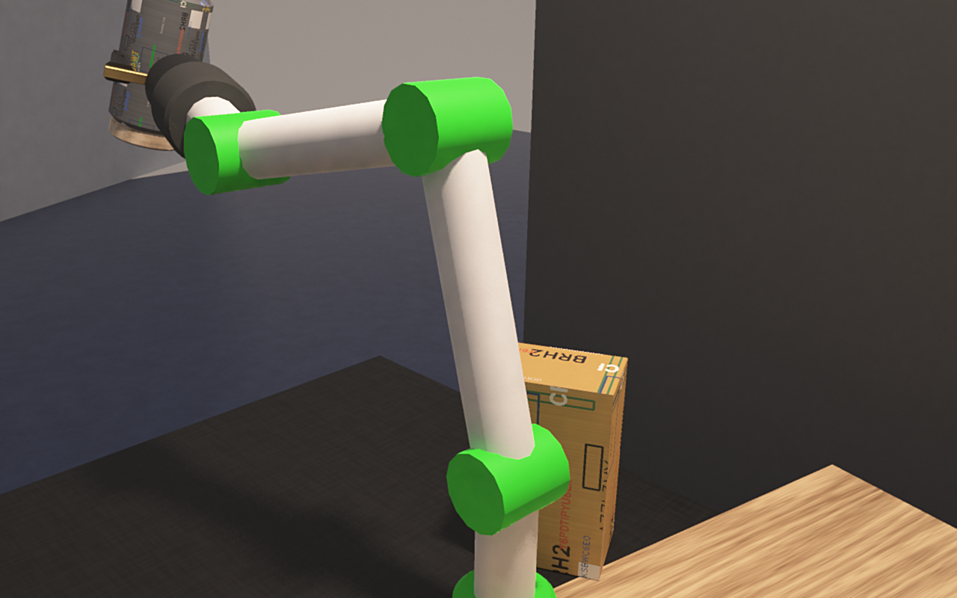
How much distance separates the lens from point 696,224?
100.1 cm

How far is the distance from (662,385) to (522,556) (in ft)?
1.908

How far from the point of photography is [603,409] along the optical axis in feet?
1.965

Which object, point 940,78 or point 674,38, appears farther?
point 674,38

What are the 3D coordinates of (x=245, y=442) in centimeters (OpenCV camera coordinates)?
(-22.6, 13.9, 83.3)

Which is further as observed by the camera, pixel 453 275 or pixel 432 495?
pixel 432 495

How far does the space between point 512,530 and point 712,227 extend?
1.834 feet

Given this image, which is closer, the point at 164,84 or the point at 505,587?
the point at 505,587

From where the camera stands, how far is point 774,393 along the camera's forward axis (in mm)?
983

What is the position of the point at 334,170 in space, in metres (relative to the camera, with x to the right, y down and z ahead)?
(-0.094, -0.084, 0.563)

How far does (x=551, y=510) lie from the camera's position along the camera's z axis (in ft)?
2.099

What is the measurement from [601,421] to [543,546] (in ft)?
0.393

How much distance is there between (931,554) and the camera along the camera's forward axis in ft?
2.247

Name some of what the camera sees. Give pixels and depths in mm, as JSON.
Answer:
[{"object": "jar", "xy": [144, 47], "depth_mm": 764}]

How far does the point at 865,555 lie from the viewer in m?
0.682

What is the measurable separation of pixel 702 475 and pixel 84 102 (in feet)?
13.474

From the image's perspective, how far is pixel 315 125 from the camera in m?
0.548

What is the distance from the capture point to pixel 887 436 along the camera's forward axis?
0.903m
